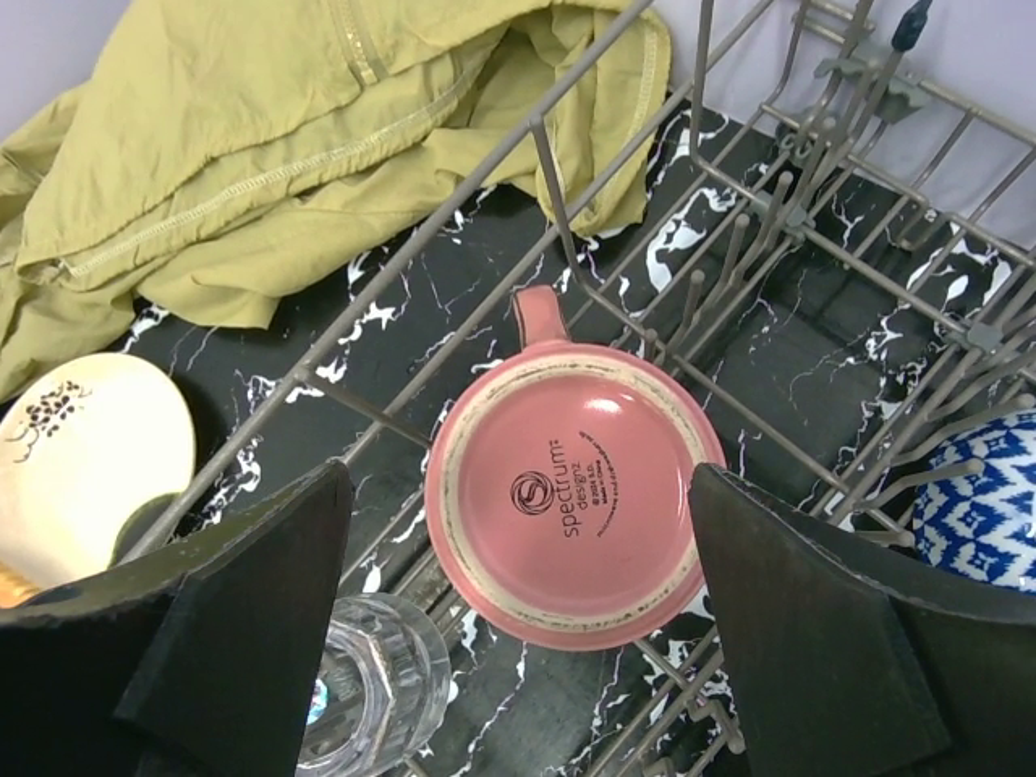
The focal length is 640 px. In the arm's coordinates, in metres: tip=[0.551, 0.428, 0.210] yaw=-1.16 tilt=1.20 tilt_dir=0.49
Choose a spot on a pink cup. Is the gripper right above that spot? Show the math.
Pink cup: at (567, 454)
Spot straight below the gripper: (539, 498)
Error right in the picture ≈ 0.008 m
Error up in the picture ≈ 0.012 m
Picture right, in the arm's axes = (cos(yaw), sin(yaw)) = (cos(-1.16), sin(-1.16)) = (0.399, -0.917)
Picture up, in the arm's axes = (-sin(yaw), cos(yaw)) = (0.917, 0.399)
Move = error right × picture right + error up × picture up = 0.008 × (0.399, -0.917) + 0.012 × (0.917, 0.399) = (0.014, -0.003) m
New position = tip + move = (0.551, 0.428) + (0.014, -0.003) = (0.565, 0.425) m
Length of the move = √(0.014² + (-0.003)²) = 0.014 m
Lined up (within 0.02 m)? 0.014 < 0.02, so yes
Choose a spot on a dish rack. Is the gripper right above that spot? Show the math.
Dish rack: at (983, 365)
Spot straight below the gripper: (539, 498)
Error right in the picture ≈ 0.165 m
Error up in the picture ≈ 0.061 m
Picture right, in the arm's axes = (cos(yaw), sin(yaw)) = (cos(-1.16), sin(-1.16)) = (0.399, -0.917)
Picture up, in the arm's axes = (-sin(yaw), cos(yaw)) = (0.917, 0.399)
Move = error right × picture right + error up × picture up = 0.165 × (0.399, -0.917) + 0.061 × (0.917, 0.399) = (0.122, -0.127) m
New position = tip + move = (0.551, 0.428) + (0.122, -0.127) = (0.673, 0.301) m
Length of the move = √(0.122² + (-0.127)²) = 0.176 m
Lined up (within 0.02 m)? 0.176 ≥ 0.02, so no
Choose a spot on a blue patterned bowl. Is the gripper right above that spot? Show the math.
Blue patterned bowl: at (973, 522)
Spot straight below the gripper: (539, 498)
Error right in the picture ≈ 0.146 m
Error up in the picture ≈ -0.001 m
Picture right, in the arm's axes = (cos(yaw), sin(yaw)) = (cos(-1.16), sin(-1.16)) = (0.399, -0.917)
Picture up, in the arm's axes = (-sin(yaw), cos(yaw)) = (0.917, 0.399)
Move = error right × picture right + error up × picture up = 0.146 × (0.399, -0.917) + (-0.001) × (0.917, 0.399) = (0.057, -0.134) m
New position = tip + move = (0.551, 0.428) + (0.057, -0.134) = (0.608, 0.294) m
Length of the move = √(0.057² + (-0.134)²) = 0.146 m
Lined up (within 0.02 m)? 0.146 ≥ 0.02, so no
